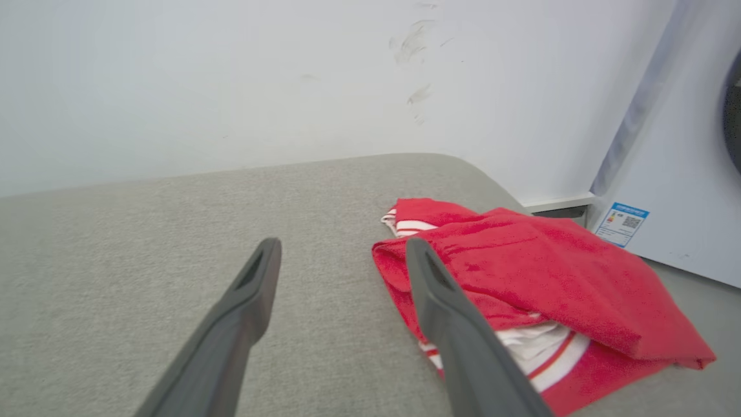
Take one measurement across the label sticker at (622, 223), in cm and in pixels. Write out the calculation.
Actual size ≈ 7.8 cm
Edge pixels: (607, 213), (636, 232)
Size in pixels = √((636 − 607)² + (232 − 213)²) = 35 px
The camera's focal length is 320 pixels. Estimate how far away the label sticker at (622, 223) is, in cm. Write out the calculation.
Distance from the camera = focal length × actual size ÷ size in pixels = 320 × 7.8 ÷ 35 = 71.3 cm
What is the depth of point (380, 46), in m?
0.535
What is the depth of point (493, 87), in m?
0.604
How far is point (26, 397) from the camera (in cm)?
17.5
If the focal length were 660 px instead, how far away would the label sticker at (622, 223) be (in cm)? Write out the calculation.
Distance from the camera = focal length × actual size ÷ size in pixels = 660 × 7.8 ÷ 35 = 147.1 cm
